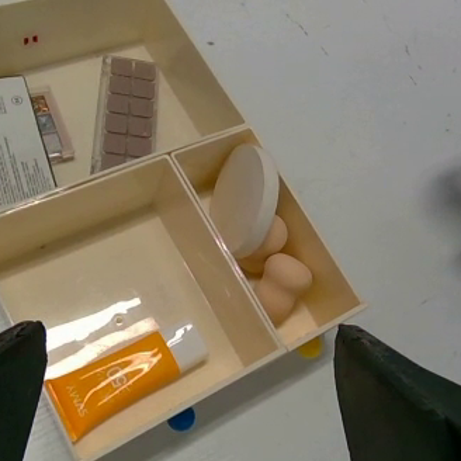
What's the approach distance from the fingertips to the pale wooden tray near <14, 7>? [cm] approx. 34.6cm
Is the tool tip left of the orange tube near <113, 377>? no
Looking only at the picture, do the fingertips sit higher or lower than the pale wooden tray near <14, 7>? lower
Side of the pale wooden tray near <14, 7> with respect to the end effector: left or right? left
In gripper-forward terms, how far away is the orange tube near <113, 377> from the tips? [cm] approx. 10.7cm
